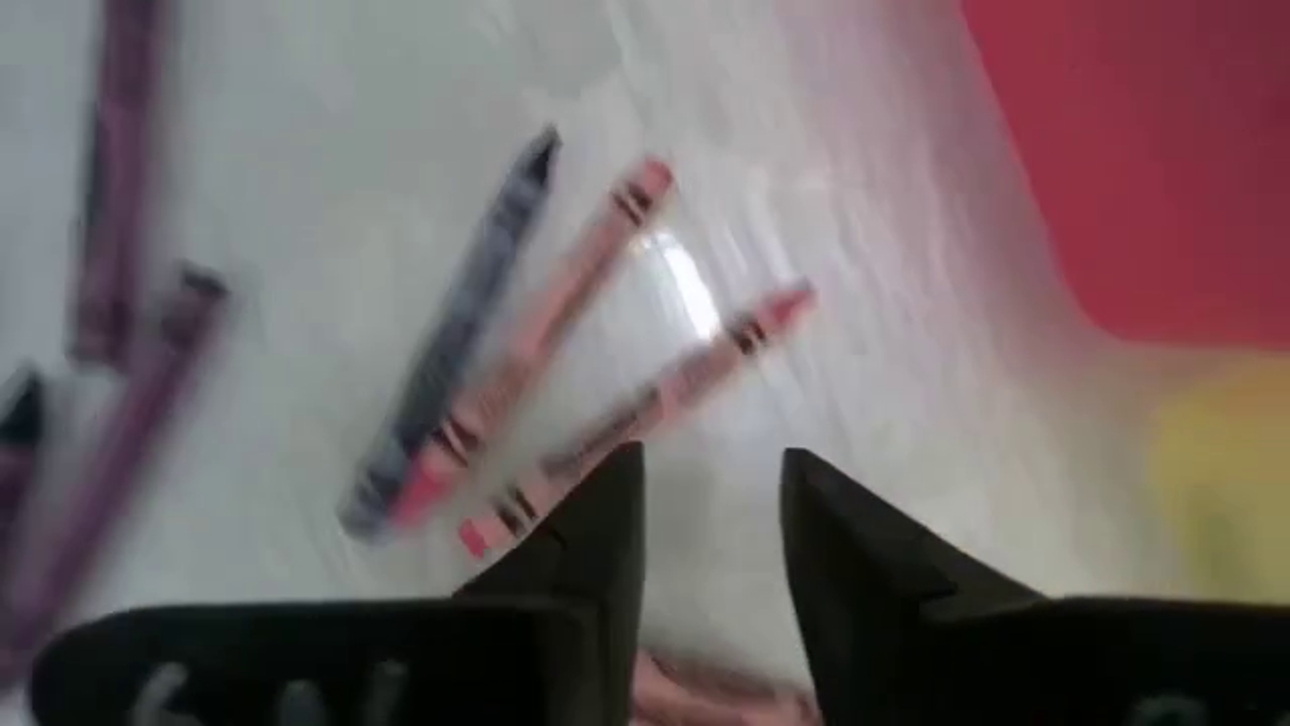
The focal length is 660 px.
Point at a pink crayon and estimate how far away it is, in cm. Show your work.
Position in the image: (458, 440)
Edge pixels: (395, 526), (664, 163)
Apparent size = √((664 - 395)² + (526 - 163)²) = 452 px
True size ≈ 9.9 cm
Distance = focal length · true size / apparent size = 660 · 9.9 / 452 = 14.5 cm
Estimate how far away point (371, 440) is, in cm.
13.8
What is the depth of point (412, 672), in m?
0.036
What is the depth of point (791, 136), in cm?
15.9
